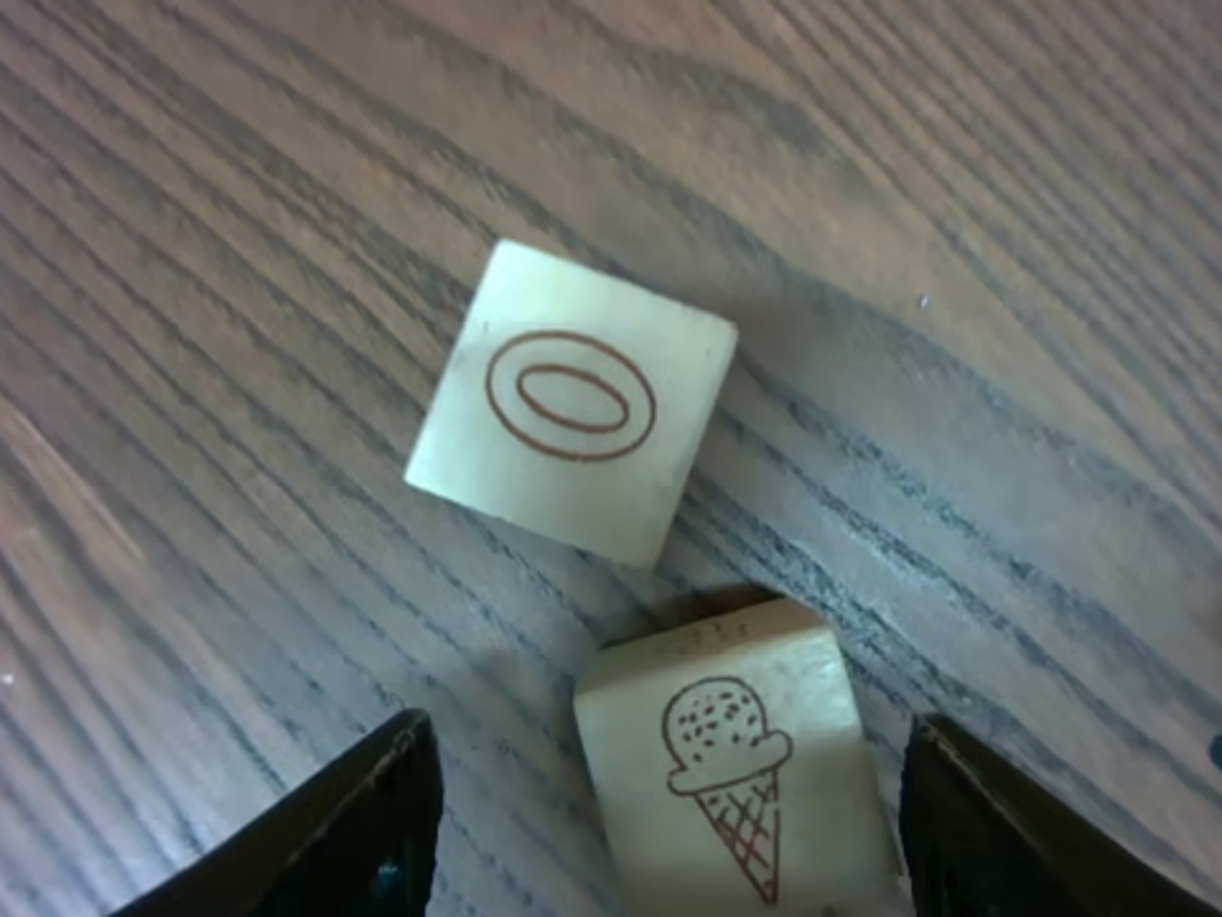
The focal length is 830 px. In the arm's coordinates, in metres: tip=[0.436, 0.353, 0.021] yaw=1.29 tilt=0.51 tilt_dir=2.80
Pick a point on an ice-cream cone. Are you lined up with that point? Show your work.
Ice-cream cone: at (726, 752)
Where the gripper would land: (666, 758)
Error right in the image ≈ 0.006 m
Error up in the image ≈ 0.003 m
Image right, in the arm's axes = (cos(yaw), sin(yaw)) = (cos(1.29), sin(1.29)) = (0.277, 0.961)
Image up, in the arm's axes = (-sin(yaw), cos(yaw)) = (-0.961, 0.277)
Move = error right · image right + error up · image up = 0.006 · (0.277, 0.961) + 0.003 · (-0.961, 0.277) = (-0.001, 0.007) m
Target = tip + move = (0.436, 0.353) + (-0.001, 0.007) = (0.435, 0.360) m
Distance to move = √((-0.001)² + 0.007²) = 0.007 m
Lined up (within 0.02 m)? 0.007 < 0.02, so yes
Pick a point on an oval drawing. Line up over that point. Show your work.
Oval drawing: at (574, 401)
Where the gripper would land: (666, 758)
Error right in the image ≈ -0.011 m
Error up in the image ≈ 0.041 m
Image right, in the arm's axes = (cos(yaw), sin(yaw)) = (cos(1.29), sin(1.29)) = (0.277, 0.961)
Image up, in the arm's axes = (-sin(yaw), cos(yaw)) = (-0.961, 0.277)
Move = error right · image right + error up · image up = -0.011 · (0.277, 0.961) + 0.041 · (-0.961, 0.277) = (-0.042, 0.001) m
Target = tip + move = (0.436, 0.353) + (-0.042, 0.001) = (0.394, 0.354) m
Distance to move = √((-0.042)² + 0.001²) = 0.042 m
Lined up before the move (within 0.02 m)? 0.042 ≥ 0.02, so no
